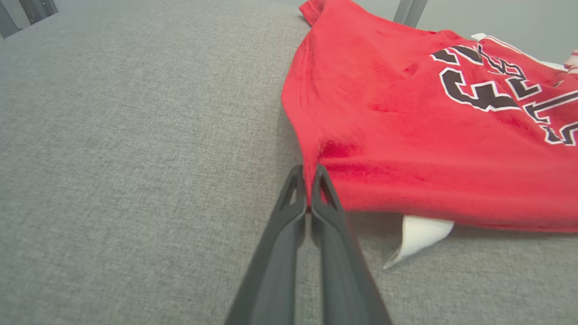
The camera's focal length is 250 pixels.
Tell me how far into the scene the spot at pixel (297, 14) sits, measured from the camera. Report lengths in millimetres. The camera is 317 mm from the spot at pixel (297, 14).
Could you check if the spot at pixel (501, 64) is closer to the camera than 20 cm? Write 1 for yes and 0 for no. 0
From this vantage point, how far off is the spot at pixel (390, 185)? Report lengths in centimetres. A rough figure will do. Somewhere near 14 cm.
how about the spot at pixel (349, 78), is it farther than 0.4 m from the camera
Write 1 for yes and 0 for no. 0
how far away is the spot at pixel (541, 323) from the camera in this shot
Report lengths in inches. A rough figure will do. Looks like 5 in.
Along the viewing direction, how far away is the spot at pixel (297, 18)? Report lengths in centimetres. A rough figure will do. About 30 cm from the camera.
